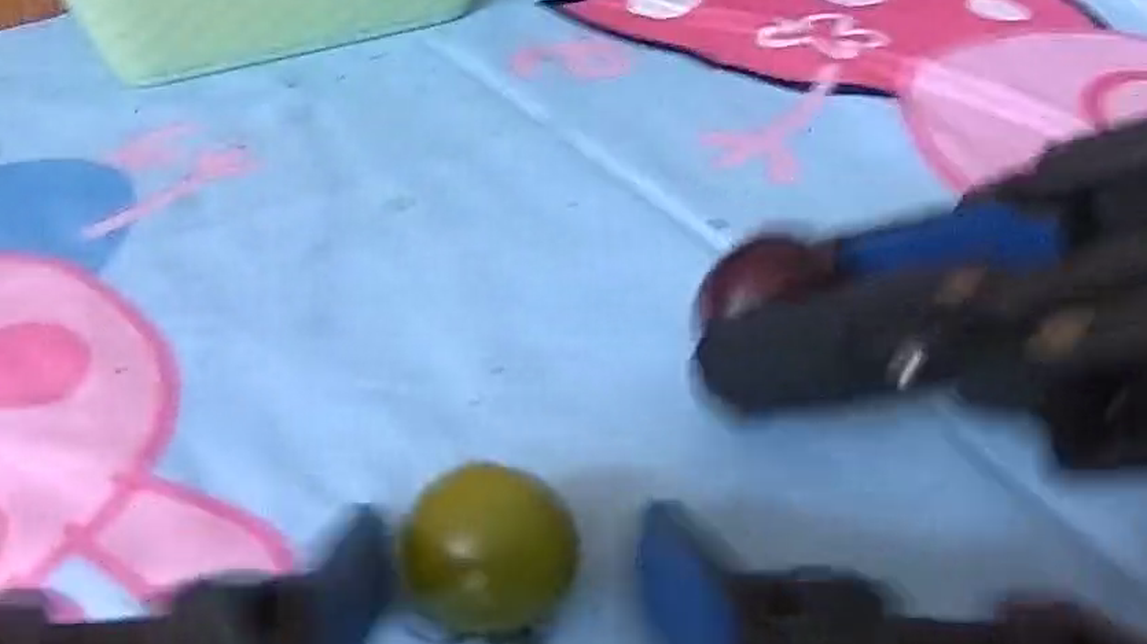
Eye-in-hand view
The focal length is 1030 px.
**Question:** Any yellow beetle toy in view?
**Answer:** No

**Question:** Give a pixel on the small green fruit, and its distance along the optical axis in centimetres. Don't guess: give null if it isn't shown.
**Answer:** (486, 548), 14.1 cm

